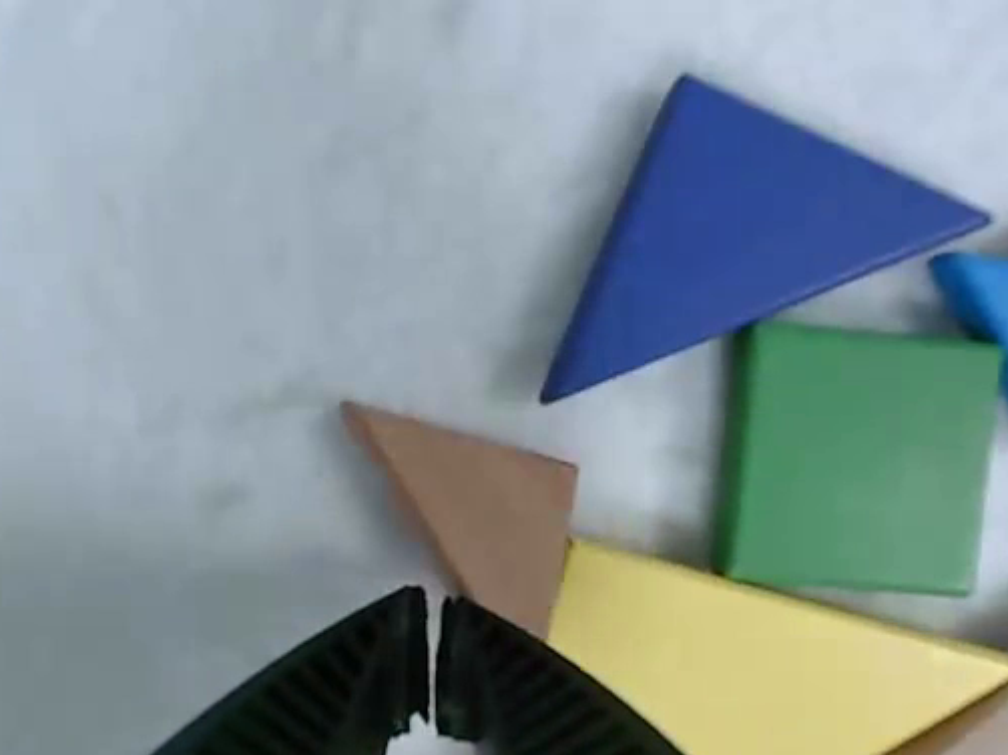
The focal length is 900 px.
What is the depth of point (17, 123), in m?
0.140
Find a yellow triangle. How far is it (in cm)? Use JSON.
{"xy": [780, 689], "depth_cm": 14.6}
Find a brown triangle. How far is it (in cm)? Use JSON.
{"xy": [488, 502], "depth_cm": 14.2}
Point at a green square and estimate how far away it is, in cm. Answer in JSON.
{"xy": [860, 432], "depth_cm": 14.2}
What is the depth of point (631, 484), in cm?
15.0
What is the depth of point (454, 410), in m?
0.148
